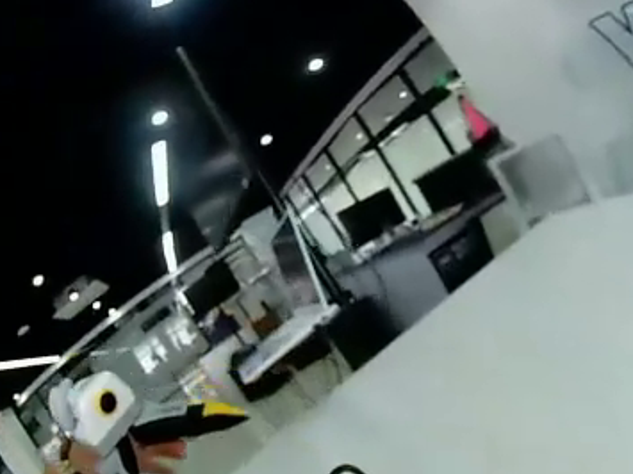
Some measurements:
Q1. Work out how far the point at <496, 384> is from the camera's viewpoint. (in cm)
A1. 38.5

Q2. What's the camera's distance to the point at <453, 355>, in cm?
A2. 52.3

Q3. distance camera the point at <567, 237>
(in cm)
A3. 73.5

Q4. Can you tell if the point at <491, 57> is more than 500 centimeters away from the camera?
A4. No.

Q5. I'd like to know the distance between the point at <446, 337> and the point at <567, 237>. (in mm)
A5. 417

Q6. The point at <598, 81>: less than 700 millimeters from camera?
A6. No.

